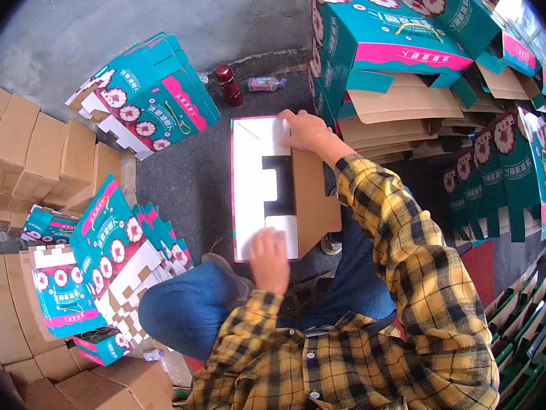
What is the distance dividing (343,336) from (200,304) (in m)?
0.313

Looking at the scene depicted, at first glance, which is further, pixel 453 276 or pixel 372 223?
pixel 372 223

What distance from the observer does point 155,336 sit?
12.93 inches

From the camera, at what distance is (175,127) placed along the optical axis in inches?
32.61

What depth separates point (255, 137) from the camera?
45.7 centimetres

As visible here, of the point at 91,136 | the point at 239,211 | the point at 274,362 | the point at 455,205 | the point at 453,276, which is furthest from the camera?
the point at 91,136

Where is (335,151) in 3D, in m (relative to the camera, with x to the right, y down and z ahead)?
(0.104, -0.088, 0.329)

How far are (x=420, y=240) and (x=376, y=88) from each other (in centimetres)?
32.3

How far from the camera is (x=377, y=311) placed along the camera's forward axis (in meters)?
0.355

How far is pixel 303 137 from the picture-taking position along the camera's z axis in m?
0.365

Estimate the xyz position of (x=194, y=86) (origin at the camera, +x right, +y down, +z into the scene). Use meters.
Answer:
(-0.300, -0.451, 0.671)

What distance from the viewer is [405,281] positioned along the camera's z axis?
206 mm

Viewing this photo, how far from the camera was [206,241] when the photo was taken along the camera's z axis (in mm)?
823

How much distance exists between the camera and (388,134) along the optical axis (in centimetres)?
46.1

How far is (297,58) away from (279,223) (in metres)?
0.819

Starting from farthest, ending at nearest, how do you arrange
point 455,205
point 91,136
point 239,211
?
point 91,136
point 455,205
point 239,211

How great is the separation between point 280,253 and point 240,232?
10.8 centimetres

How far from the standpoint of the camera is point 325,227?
0.396 metres

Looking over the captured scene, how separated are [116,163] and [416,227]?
1328mm

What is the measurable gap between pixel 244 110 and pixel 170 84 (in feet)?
1.226

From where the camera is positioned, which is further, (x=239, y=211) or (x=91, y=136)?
(x=91, y=136)

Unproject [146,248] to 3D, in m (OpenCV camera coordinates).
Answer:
(-0.453, 0.156, 0.644)
